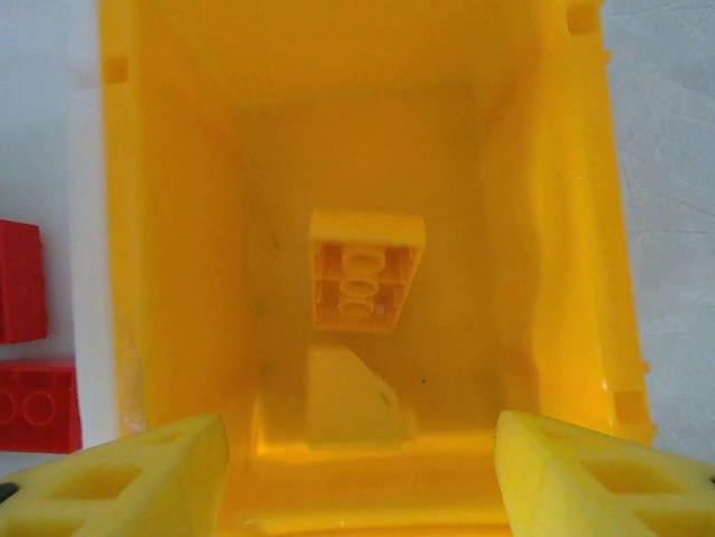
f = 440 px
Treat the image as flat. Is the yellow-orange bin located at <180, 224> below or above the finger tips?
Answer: above
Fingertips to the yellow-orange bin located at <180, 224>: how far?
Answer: 0.077 m
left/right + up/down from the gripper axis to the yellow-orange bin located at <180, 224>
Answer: left by 0.051 m, up by 0.029 m
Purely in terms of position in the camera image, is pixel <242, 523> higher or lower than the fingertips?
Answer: lower
